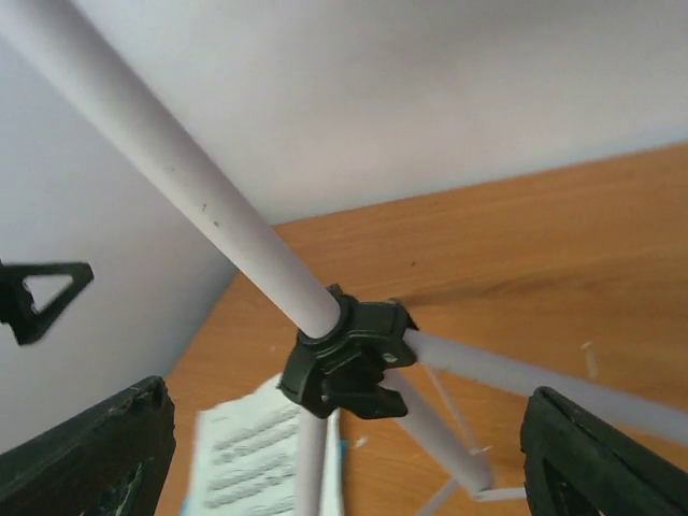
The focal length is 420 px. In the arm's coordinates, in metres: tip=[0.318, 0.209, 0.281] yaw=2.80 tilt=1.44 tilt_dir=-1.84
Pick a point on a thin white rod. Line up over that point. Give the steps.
Thin white rod: pixel (46, 31)
Spot straight below the gripper: below the image
Offset right in the image ≈ -0.036 m
Offset up in the image ≈ 0.062 m
Image right, in the arm's axes = (cos(yaw), sin(yaw)) = (cos(2.80), sin(2.80)) = (-0.942, 0.335)
Image up, in the arm's axes = (-sin(yaw), cos(yaw)) = (-0.335, -0.942)
Move = offset right · image right + offset up · image up = -0.036 · (-0.942, 0.335) + 0.062 · (-0.335, -0.942) = (0.013, -0.070) m
Goal = tip + move = (0.318, 0.209) + (0.013, -0.070) = (0.331, 0.139) m
Distance to move = √(0.013² + (-0.070)²) = 0.071 m
Lined up to begin with (within 0.02 m)? 0.071 ≥ 0.02, so no
